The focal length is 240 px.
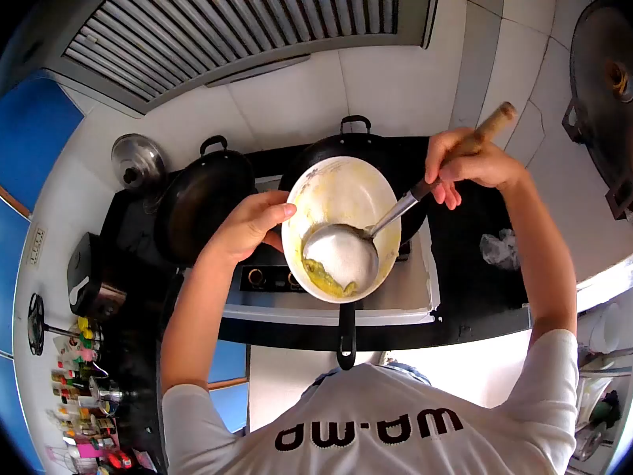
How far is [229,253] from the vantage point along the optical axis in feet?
0.92

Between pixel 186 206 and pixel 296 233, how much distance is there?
43.3 centimetres

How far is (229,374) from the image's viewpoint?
116.9 cm

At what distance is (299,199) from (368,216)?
0.398ft

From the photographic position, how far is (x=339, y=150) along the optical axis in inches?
22.88

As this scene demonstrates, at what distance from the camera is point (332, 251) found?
1.094ft

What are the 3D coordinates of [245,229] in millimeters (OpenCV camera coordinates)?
(-81, -9, 270)

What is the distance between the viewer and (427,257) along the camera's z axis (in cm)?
54.8

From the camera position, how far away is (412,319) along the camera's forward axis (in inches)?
20.23

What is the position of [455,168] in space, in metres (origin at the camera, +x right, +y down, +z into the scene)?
(0.132, -0.066, 0.198)

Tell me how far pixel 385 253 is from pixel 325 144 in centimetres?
33.4

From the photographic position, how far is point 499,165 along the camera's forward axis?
0.19 m

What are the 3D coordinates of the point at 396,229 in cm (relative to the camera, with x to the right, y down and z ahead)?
(12.7, -1.3, 37.3)

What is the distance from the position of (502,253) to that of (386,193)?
1.316ft

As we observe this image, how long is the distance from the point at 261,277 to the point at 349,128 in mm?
483

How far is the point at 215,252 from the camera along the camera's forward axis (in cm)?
27.4

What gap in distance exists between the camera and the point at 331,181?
0.34m

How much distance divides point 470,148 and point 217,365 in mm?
1457
